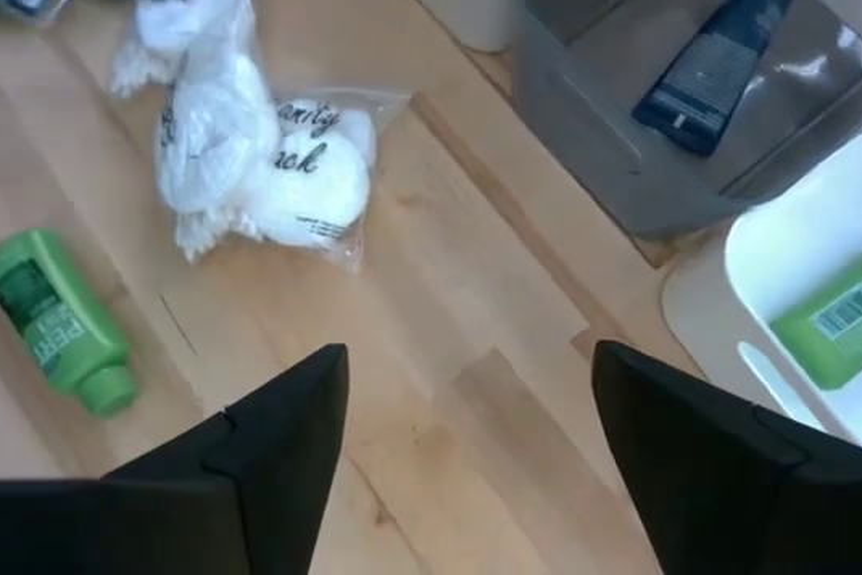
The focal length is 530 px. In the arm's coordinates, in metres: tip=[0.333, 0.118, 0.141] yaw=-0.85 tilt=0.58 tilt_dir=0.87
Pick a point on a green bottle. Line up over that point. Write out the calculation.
Green bottle: pixel (28, 274)
Where the gripper would land: (483, 387)
Gap right in the picture ~ -0.214 m
Gap up in the picture ~ 0.049 m
Picture right, in the arm's axes = (cos(yaw), sin(yaw)) = (cos(-0.85), sin(-0.85)) = (0.660, -0.751)
Picture up, in the arm's axes = (-sin(yaw), cos(yaw)) = (0.751, 0.660)
Move = gap right * picture right + gap up * picture up = -0.214 * (0.660, -0.751) + 0.049 * (0.751, 0.660) = (-0.104, 0.193) m
New position = tip + move = (0.333, 0.118) + (-0.104, 0.193) = (0.229, 0.311) m
Distance to move = sqrt((-0.104)**2 + 0.193**2) = 0.219 m
Lined up to begin with (within 0.02 m)? 0.219 >= 0.02, so no
